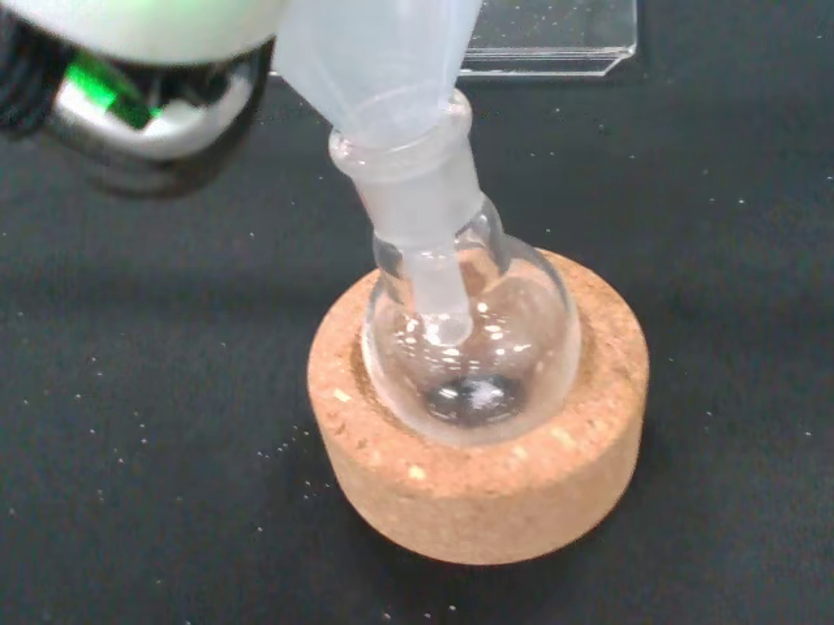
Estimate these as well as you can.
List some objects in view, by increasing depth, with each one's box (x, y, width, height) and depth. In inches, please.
cork ring stand: [309, 251, 340, 314], 6.4 in
round glass flask: [330, 92, 251, 355], 6.5 in
clear glass plate: [463, 0, 176, 77], 13.4 in

